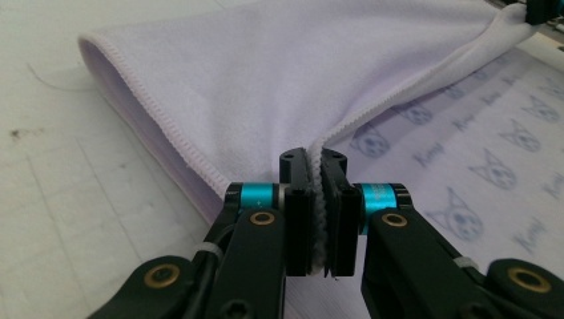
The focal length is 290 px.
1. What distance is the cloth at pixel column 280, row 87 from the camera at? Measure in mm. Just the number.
175
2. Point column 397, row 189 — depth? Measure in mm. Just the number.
83
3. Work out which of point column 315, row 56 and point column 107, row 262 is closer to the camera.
point column 107, row 262
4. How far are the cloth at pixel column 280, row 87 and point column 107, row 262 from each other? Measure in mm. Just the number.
124
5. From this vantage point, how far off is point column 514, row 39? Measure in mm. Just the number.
279
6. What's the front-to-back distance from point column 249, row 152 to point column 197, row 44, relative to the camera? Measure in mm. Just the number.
49
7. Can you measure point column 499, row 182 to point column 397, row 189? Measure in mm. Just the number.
135
